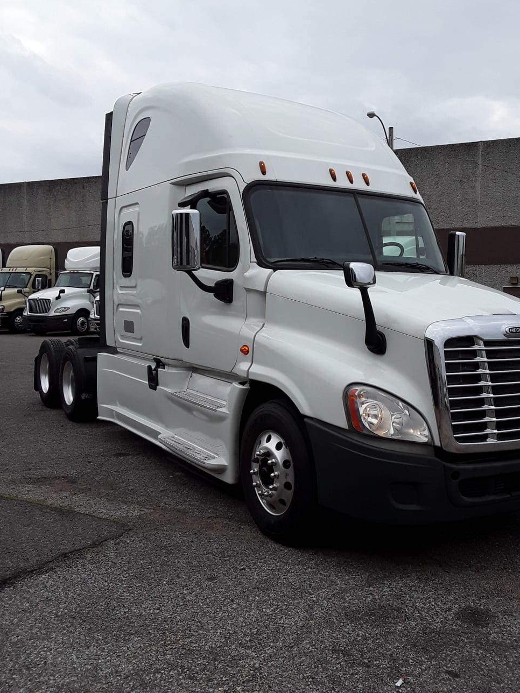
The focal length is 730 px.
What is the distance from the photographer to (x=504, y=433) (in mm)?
4115

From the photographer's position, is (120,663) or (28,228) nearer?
(120,663)

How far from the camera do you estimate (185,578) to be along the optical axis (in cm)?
414

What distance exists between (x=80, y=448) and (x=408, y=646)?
473 cm

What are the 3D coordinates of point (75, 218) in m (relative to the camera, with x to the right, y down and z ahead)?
(-8.83, -6.16, 35.13)

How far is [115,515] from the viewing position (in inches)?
207

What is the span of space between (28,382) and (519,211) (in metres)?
18.8

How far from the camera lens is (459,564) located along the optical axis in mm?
4360

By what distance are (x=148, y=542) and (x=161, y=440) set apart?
1.53 meters

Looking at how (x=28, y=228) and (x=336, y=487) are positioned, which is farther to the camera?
(x=28, y=228)

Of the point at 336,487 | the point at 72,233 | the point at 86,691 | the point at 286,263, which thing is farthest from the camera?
the point at 72,233

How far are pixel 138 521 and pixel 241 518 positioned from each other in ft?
2.34

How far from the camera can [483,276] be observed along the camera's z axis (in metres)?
25.5

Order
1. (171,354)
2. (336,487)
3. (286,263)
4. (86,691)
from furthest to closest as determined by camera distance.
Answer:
(171,354) → (286,263) → (336,487) → (86,691)

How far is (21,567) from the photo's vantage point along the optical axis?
14.1 ft

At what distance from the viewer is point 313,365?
4.33 metres

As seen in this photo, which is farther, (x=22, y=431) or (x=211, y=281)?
(x=22, y=431)

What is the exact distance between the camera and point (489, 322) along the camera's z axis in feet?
13.5

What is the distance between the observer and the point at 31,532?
4889 mm

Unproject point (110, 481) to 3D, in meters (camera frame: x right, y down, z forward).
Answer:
(-1.25, 1.13, 6.19)

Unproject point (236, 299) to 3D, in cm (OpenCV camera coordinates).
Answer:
(-17, -33, 522)

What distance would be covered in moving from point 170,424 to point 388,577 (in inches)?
103

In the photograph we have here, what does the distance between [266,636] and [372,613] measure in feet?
1.93
